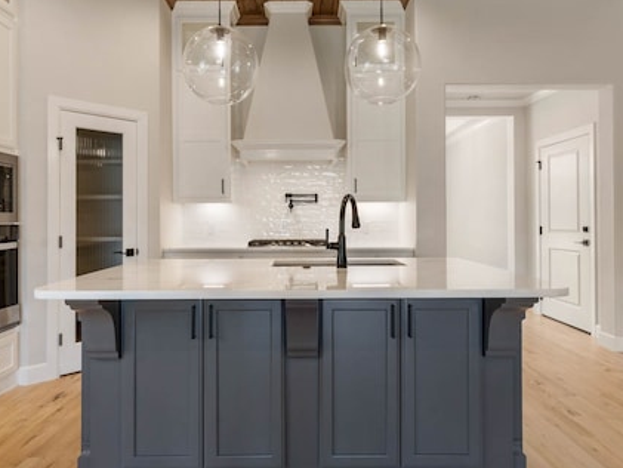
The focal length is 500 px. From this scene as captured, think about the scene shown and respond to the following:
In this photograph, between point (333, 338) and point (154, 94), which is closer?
point (333, 338)

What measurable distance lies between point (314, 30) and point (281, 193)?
5.60ft

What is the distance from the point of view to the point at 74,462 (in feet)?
7.89

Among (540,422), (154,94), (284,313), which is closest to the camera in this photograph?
(284,313)

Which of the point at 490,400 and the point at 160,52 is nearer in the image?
the point at 490,400

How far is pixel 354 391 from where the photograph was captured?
2121mm

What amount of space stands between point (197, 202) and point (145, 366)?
9.30 ft

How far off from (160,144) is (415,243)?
2.37 m

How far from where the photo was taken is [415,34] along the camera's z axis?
4266 millimetres

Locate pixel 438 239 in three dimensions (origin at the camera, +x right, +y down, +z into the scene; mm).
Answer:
(1103, 40, 4355)

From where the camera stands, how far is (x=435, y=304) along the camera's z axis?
210 centimetres

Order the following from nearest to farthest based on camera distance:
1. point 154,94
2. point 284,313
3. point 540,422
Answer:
point 284,313 → point 540,422 → point 154,94

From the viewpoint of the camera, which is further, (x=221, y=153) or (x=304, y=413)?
(x=221, y=153)

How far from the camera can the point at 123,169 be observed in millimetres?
3987

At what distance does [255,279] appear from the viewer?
2.07m

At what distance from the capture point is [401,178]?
471cm

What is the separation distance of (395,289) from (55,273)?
9.18ft

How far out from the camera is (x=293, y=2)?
4.68m

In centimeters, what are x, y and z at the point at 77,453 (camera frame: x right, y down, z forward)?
(-116, 109, 250)

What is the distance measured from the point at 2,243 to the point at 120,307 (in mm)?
1698

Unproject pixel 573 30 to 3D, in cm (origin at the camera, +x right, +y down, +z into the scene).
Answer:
(225, -175, 427)

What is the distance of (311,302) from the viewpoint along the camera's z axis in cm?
202

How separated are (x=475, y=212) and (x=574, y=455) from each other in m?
5.30
